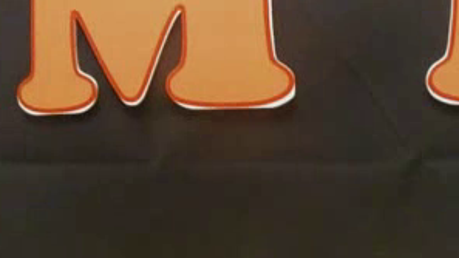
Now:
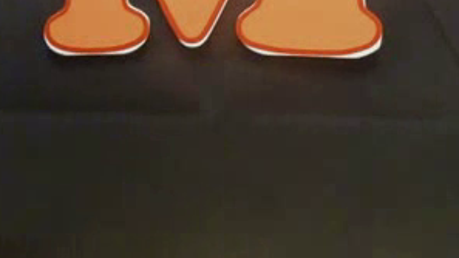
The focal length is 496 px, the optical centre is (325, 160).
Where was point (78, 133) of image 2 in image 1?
[51, 181]
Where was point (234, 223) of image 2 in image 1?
out of view
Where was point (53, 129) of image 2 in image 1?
[31, 178]
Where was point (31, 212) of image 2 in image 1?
[20, 250]
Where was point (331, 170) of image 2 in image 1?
[269, 212]
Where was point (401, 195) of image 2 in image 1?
[340, 234]
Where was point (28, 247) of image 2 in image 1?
out of view
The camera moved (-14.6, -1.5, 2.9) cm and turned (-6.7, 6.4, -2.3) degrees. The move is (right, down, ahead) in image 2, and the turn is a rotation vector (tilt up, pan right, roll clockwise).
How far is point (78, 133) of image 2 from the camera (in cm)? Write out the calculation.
In image 1: (51, 181)
Lens distortion: too large to triangulate
Estimated depth ≈ 51.3 cm
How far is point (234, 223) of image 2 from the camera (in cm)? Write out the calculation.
In image 1: out of view, so can't triangulate
Estimated depth ≈ 59.3 cm
